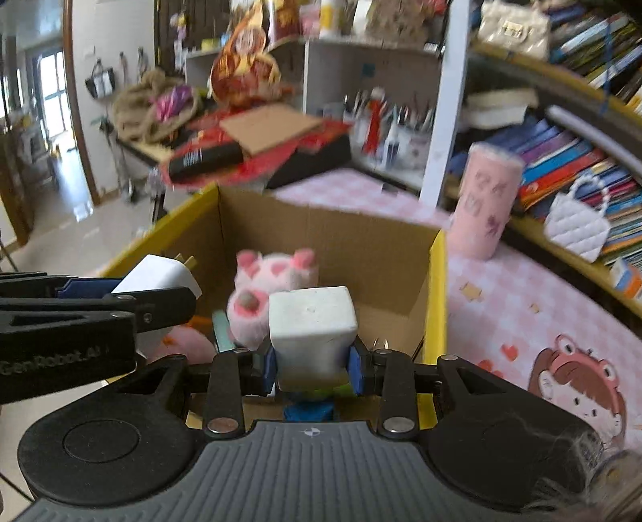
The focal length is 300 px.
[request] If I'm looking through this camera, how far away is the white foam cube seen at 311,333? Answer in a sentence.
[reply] The depth is 0.114 meters.
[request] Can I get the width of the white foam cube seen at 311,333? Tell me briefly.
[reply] Probably around 0.034 meters.
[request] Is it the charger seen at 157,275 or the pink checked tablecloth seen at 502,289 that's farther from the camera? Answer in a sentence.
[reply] The pink checked tablecloth lies farther out.
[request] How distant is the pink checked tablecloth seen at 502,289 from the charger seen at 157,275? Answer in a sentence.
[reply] It comes to 0.424 meters.
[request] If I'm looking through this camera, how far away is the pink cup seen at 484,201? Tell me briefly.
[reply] 0.366 meters.
